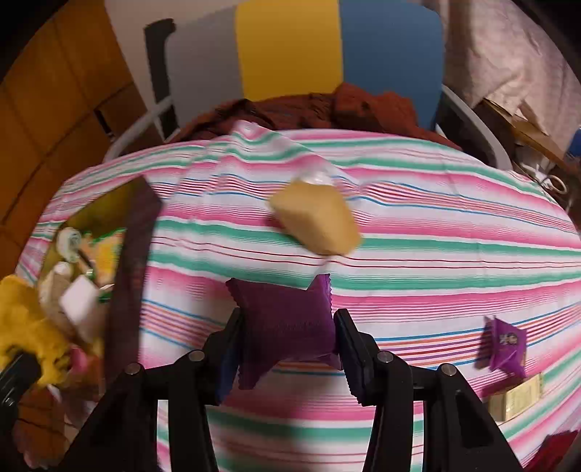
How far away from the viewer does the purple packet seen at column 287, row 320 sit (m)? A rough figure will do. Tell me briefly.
The depth is 0.10 meters.
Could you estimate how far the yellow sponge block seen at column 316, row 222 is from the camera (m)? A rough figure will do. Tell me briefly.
It's about 0.17 meters away.
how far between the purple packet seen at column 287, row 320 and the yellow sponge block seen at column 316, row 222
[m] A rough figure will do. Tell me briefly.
Roughly 0.09 meters in a straight line.
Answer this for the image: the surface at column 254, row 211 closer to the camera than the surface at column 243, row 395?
nope
